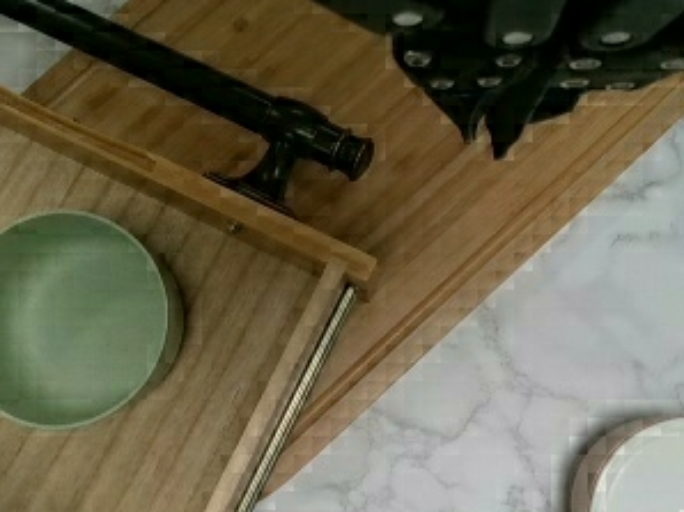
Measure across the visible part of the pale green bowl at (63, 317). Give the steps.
True span ≈ 11.7 cm
Edges: (5, 229), (123, 405)
Span in the image = √((123 - 5)² + (405 - 229)²) = 212 px
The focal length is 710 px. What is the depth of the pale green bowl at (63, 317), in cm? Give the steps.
Depth = focal length × true span / span in the image = 710 × 11.7 / 212 = 39.2 cm
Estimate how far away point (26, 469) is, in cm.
42.0
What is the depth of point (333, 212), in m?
0.442
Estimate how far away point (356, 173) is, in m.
0.374
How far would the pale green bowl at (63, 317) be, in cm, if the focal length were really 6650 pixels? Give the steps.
Depth = focal length × true span / span in the image = 6650 × 11.7 / 212 = 367.0 cm
